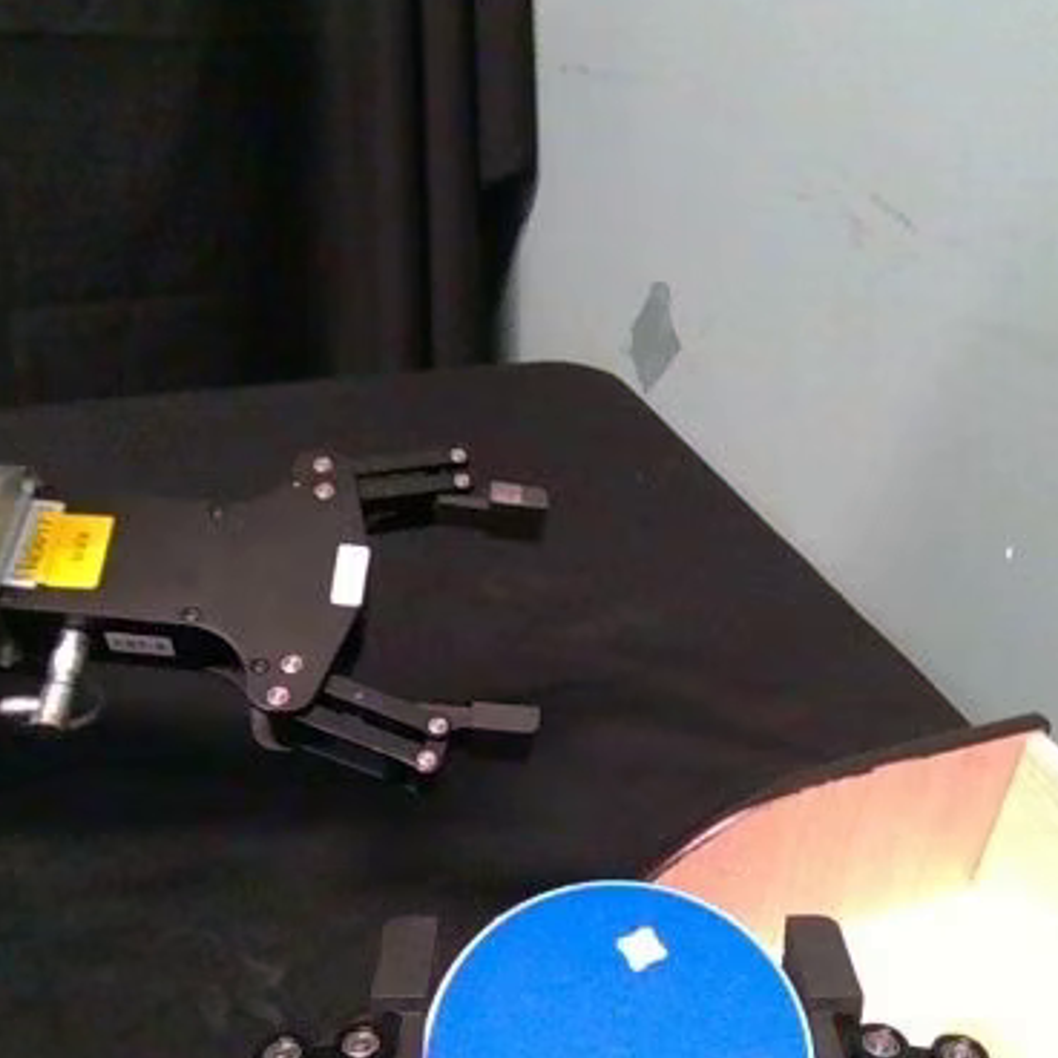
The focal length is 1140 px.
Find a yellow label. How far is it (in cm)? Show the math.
Pixel: (64, 559)
Edges: (29, 540), (105, 557)
Span in the image = √((105 - 29)² + (557 - 540)²) = 78 px
Actual span ≈ 2.1 cm
Depth = focal length × actual span / span in the image = 1140 × 2.1 / 78 = 30.7 cm
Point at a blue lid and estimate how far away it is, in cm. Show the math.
Pixel: (613, 1033)
Edges: (425, 1046), (808, 1037)
Span in the image = √((808 - 425)² + (1046 - 1037)²) = 383 px
Actual span ≈ 4.7 cm
Depth = focal length × actual span / span in the image = 1140 × 4.7 / 383 = 14.0 cm
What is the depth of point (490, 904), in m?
0.40
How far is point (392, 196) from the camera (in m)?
0.88
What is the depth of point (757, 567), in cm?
59.8
